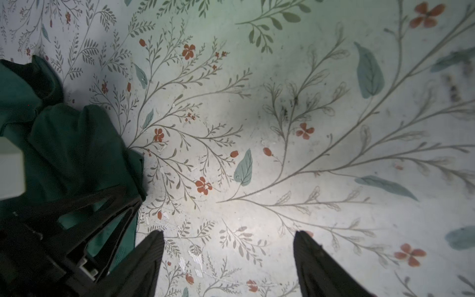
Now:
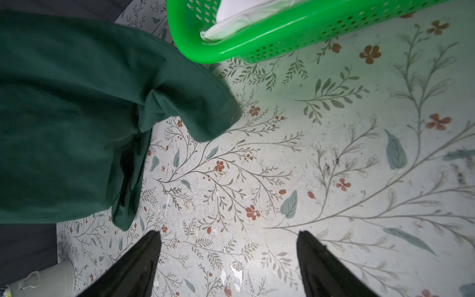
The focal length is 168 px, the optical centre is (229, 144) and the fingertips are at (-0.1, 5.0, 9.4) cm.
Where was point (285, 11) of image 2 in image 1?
out of view
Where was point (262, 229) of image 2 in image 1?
[216, 203]
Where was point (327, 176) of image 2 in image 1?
[284, 124]
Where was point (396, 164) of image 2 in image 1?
[370, 89]
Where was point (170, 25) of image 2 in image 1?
out of view
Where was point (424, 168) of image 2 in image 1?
[407, 88]
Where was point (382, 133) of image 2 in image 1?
[351, 48]
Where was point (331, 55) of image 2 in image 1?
out of view
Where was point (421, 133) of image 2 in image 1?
[402, 37]
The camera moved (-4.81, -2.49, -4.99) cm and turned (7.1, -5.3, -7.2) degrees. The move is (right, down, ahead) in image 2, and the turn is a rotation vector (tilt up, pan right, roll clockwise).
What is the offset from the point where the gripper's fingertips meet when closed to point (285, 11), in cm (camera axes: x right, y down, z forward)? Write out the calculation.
In image 1: out of view, so can't triangulate
Depth ≈ 11.2 cm
Right of the camera ≈ 3.8 cm
Down from the camera ≈ -8.4 cm
Offset = (right, down, depth) − fingertips = (3.8, -8.4, 11.2) − (-0.1, 5.0, 9.4) = (3.9, -13.4, 1.8) cm
Would the fingertips close on that exact spot? no
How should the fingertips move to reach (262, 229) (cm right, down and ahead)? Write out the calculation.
In image 1: (216, 203)
Lens distortion: small
With the camera's turn undone = (216, 203) rotated by (-7.1, 5.3, 7.2) degrees = (222, 226)
Disparity in x = 222 − 262 = -40 px
Pixels from centre = 222 − 229 = -7 px
Depth = (focal length × move right − pixels from centre × move ahead) ÷ disparity = (168 × (-4.81) − (-7) × (-4.99)) ÷ (-40) = (-808.08 − 34.93) ÷ (-40) = -843.01 ÷ (-40) = 21.1 cm
Right of the camera ≈ 4.2 cm
Down from the camera ≈ 10.0 cm
Offset = (right, down, depth) − fingertips = (4.2, 10.0, 21.1) − (-0.1, 5.0, 9.4) = (4.3, 5.0, 11.7) cm
Would the fingertips close on that exact spot? no
